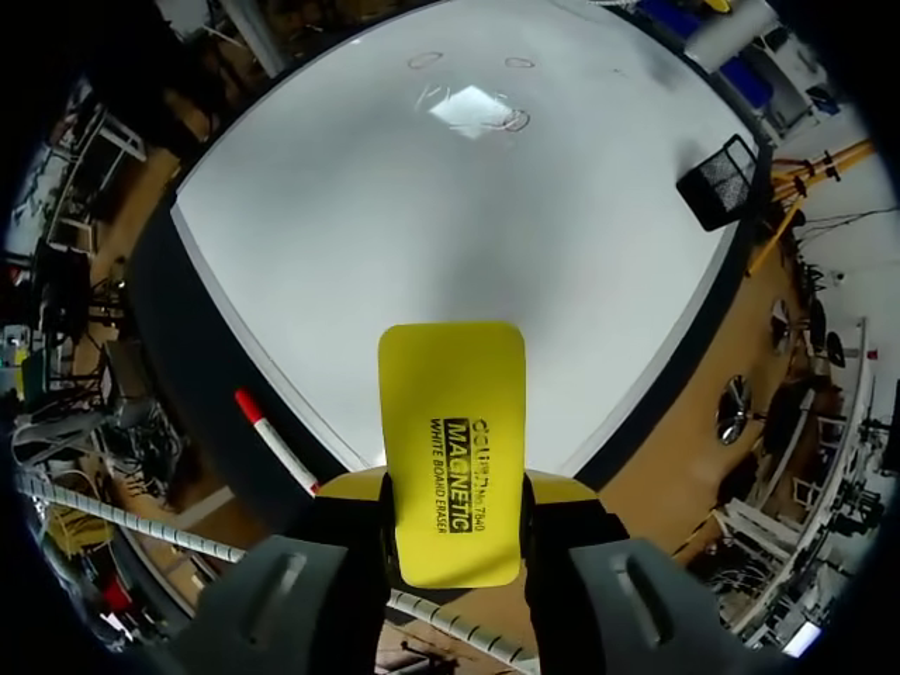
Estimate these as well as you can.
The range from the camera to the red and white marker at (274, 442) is 9.0 inches.
